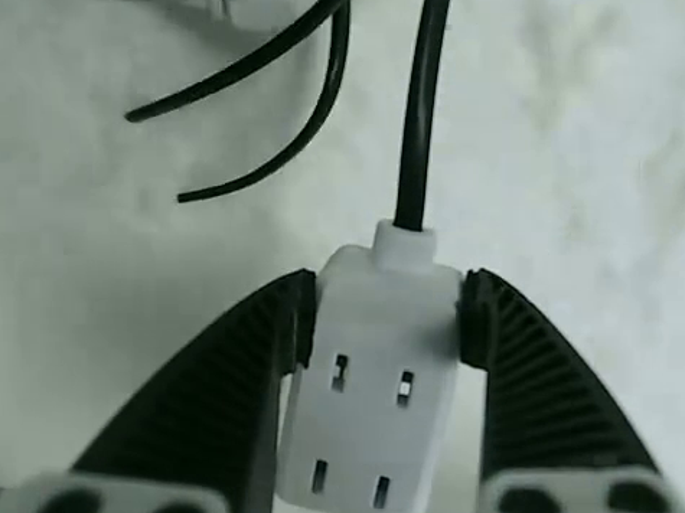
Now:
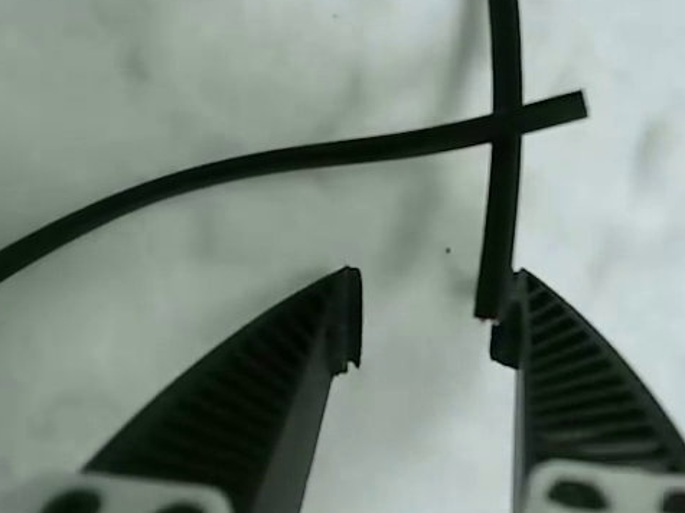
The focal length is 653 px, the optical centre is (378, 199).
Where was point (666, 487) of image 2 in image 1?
on the gripper
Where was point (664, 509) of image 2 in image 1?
on the gripper
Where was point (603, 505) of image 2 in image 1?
on the gripper
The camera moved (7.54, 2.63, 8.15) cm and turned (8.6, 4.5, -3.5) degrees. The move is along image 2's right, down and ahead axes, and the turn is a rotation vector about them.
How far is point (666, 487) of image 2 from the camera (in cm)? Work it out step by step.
Same point in image 1: it moves with the camera, so can't triangulate
Depth by eye ~ 7.8 cm
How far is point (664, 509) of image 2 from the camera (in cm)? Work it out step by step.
Same point in image 1: it moves with the camera, so can't triangulate
Depth by eye ~ 7.5 cm
